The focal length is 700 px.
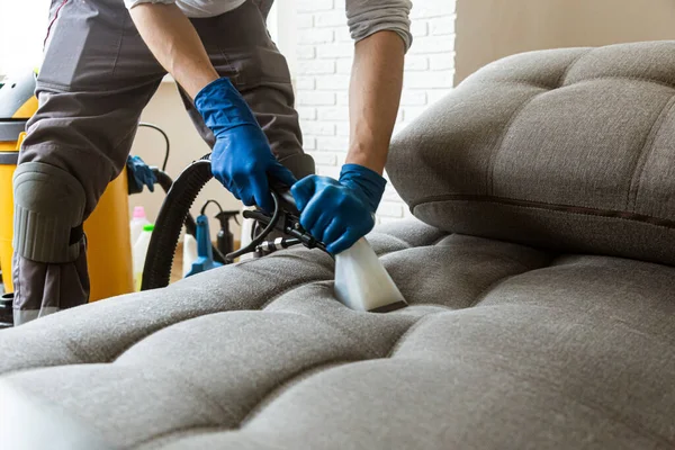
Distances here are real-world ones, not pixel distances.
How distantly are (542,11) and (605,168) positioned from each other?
2.41 meters

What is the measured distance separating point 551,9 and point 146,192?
6.50 ft

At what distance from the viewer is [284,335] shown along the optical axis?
0.63 m

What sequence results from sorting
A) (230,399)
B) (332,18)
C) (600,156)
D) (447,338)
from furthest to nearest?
(332,18) > (600,156) > (447,338) > (230,399)

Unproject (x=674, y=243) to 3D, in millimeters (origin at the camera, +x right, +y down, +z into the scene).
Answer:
(400, 22, 826)

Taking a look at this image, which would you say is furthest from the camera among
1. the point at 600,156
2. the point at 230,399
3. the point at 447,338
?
the point at 600,156

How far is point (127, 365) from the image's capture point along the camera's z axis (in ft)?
1.90

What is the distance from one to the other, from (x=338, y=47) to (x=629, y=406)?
2.59m

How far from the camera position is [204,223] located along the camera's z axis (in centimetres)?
203

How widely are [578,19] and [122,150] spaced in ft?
7.74

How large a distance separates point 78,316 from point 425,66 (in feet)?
7.39

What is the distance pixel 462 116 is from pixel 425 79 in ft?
5.86

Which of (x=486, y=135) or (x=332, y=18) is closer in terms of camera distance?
(x=486, y=135)

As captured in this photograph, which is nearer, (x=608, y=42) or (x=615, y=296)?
(x=615, y=296)

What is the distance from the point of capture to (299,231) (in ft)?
3.06

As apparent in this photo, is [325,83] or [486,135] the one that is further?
[325,83]

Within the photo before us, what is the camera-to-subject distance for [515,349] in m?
0.60

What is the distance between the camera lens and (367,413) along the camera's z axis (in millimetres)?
475

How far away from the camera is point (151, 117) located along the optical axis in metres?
3.13

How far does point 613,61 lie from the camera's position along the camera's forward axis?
1001mm

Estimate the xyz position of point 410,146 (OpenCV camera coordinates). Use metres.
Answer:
(0.11, -0.12, 1.04)

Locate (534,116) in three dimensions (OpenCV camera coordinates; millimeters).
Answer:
(271, -149, 956)

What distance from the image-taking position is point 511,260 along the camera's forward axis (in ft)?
3.10
